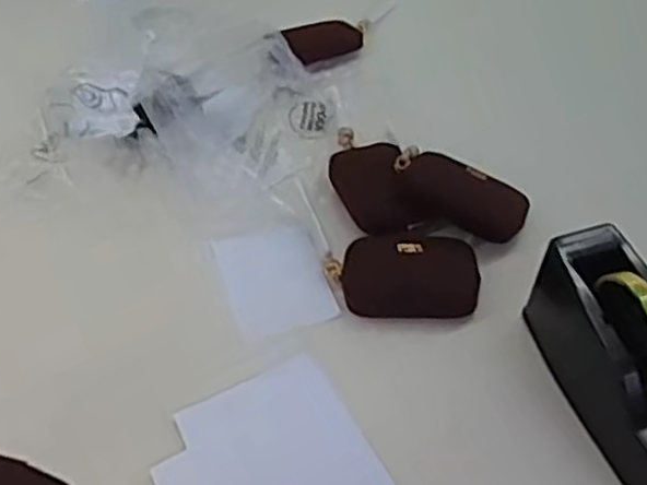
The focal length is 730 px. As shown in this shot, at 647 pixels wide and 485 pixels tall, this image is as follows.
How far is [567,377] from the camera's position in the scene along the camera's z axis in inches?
20.78

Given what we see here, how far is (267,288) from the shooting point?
2.124 ft

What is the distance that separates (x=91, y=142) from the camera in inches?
29.75

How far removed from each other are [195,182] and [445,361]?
0.927 ft

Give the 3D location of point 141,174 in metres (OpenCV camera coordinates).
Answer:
(-0.181, -0.068, 0.739)

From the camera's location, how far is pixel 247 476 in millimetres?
494

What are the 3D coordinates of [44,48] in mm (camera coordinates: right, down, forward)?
(-334, -232, 893)

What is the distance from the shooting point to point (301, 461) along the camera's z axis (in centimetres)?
49.1

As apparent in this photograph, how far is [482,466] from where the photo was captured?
0.603 m

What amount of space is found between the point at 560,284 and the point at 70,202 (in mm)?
462

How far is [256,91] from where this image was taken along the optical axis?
79.0cm

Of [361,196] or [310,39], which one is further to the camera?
[310,39]

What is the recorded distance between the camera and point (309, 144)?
74.2 centimetres

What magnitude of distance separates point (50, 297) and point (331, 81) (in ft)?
1.215

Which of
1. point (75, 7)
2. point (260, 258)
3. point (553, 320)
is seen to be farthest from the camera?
point (75, 7)

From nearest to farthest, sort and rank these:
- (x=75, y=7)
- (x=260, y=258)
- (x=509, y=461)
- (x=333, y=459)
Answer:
(x=333, y=459) < (x=509, y=461) < (x=260, y=258) < (x=75, y=7)

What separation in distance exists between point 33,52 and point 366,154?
1.471 ft

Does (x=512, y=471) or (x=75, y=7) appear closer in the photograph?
(x=512, y=471)

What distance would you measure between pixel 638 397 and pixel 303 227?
317 mm

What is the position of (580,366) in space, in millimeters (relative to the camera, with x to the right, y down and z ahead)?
(183, 88, 509)

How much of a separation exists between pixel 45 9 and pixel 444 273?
674 millimetres

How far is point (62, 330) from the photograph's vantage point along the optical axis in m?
0.698

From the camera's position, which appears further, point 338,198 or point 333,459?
point 338,198
